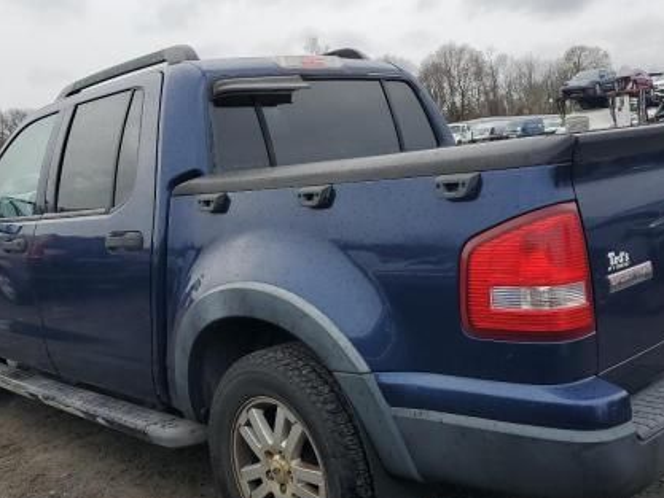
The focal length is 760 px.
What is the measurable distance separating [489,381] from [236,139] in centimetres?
173

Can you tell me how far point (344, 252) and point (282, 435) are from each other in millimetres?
730

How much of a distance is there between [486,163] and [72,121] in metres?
2.66

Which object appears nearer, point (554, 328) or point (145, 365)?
point (554, 328)

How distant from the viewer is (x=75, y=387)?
4034mm

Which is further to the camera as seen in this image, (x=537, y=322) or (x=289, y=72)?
(x=289, y=72)

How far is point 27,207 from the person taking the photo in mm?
4231

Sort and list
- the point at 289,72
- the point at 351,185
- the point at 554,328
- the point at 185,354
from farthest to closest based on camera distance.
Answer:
the point at 289,72 → the point at 185,354 → the point at 351,185 → the point at 554,328

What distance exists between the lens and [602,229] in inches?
83.4

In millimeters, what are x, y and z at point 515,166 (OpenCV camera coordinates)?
(498, -225, 2043)

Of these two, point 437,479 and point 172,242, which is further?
point 172,242

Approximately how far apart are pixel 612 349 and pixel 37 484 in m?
3.08

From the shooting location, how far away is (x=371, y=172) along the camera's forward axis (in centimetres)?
234

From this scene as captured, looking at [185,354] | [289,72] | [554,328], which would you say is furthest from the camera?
[289,72]

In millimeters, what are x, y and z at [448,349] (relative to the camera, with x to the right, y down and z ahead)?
(338, 291, 2195)

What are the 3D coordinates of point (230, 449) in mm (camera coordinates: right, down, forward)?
(-384, 757, 2881)

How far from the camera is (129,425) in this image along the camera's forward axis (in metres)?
3.29

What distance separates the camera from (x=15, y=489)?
12.9 feet

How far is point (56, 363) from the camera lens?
13.1ft

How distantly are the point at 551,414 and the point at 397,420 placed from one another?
19.9 inches

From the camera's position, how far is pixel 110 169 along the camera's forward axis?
357cm

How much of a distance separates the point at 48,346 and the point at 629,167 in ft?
9.97

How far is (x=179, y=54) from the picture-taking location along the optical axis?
11.6 ft
